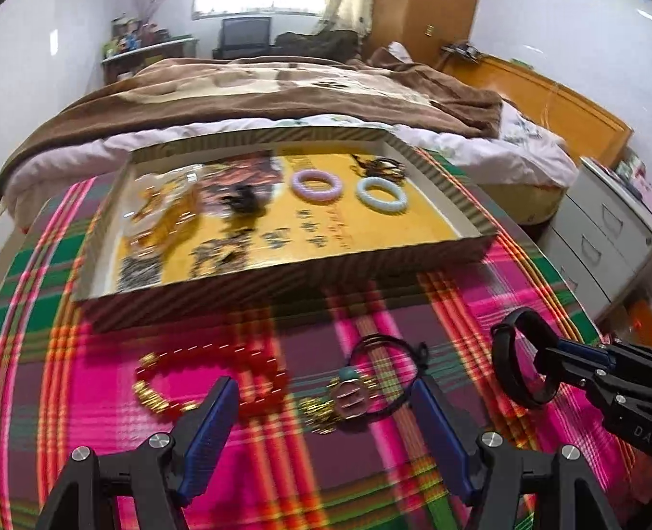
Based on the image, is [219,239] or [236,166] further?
[236,166]

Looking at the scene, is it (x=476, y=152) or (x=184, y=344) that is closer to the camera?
(x=184, y=344)

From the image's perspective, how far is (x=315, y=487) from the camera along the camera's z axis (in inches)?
4.36

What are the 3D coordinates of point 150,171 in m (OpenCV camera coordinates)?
(-0.204, -0.116, 0.292)

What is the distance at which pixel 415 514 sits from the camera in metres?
0.102

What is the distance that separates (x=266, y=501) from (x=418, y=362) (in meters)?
0.119

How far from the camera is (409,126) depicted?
0.733m

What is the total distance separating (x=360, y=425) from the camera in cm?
13.7

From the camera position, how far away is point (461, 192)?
0.871ft

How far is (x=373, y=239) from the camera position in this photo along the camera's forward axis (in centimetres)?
24.1

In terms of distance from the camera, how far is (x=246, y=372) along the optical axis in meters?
0.151

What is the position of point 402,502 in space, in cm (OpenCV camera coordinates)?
(3.9, 11.5, 10.7)

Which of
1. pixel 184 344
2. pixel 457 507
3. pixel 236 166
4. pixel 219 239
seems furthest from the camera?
pixel 236 166

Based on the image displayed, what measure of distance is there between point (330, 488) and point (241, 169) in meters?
0.301

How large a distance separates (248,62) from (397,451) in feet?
6.261

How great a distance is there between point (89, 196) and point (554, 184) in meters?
1.211

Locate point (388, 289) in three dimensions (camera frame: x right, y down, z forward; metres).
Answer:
(0.045, 0.017, 0.209)

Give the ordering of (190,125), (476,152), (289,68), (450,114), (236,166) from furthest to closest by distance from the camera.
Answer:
(289,68)
(450,114)
(476,152)
(190,125)
(236,166)

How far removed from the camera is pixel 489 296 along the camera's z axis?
21.8cm

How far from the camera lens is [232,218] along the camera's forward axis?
0.783ft

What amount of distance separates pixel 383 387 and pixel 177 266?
16.2 cm

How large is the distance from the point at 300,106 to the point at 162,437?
2.470 ft

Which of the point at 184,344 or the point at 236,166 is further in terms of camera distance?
the point at 236,166
